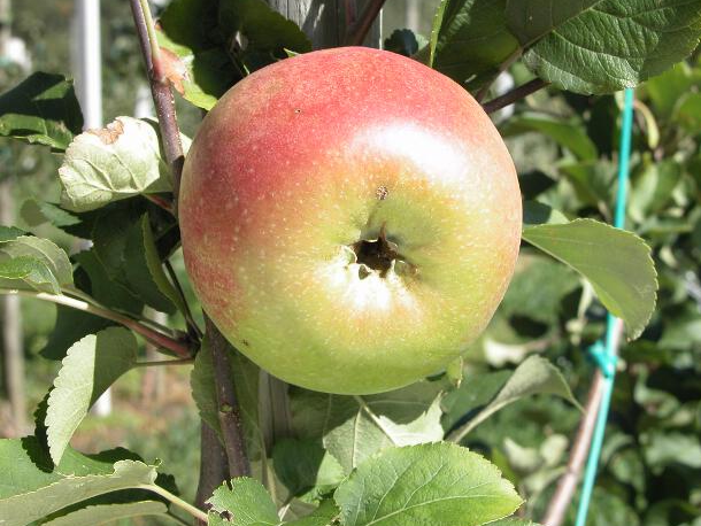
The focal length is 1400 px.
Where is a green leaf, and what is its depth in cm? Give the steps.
Location: (369, 420)
Endpoints: (294, 426), (440, 415)
Apparent size = √((440 - 294)² + (426 - 415)²) = 146 px
Actual size ≈ 3.7 cm
Depth = focal length × actual size / apparent size = 1400 × 3.7 / 146 = 35.5 cm
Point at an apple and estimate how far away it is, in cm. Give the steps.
Location: (348, 219)
Endpoints: (276, 64), (421, 374)
Apparent size = √((421 - 276)² + (374 - 64)²) = 342 px
Actual size ≈ 7.4 cm
Depth = focal length × actual size / apparent size = 1400 × 7.4 / 342 = 30.3 cm
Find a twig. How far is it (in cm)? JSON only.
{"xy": [156, 80], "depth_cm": 32.0}
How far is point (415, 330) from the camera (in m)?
0.30
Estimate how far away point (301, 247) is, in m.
0.30
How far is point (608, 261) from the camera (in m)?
0.34
